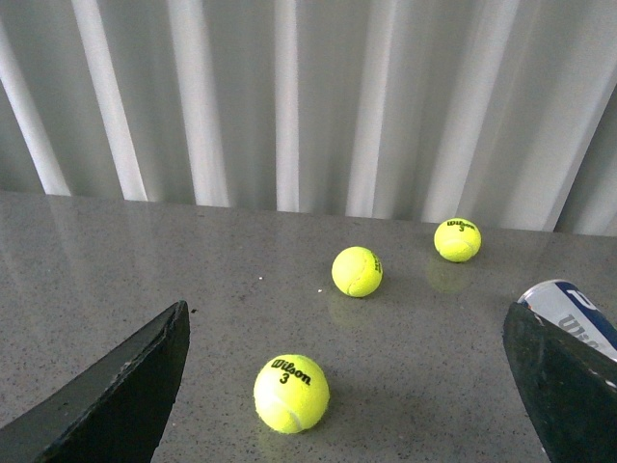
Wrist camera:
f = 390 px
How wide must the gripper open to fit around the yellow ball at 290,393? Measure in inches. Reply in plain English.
Something like 2.6 inches.
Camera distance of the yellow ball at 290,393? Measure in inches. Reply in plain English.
The yellow ball at 290,393 sits about 12.6 inches away.
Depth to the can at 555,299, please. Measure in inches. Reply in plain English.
Estimated at 14.1 inches.
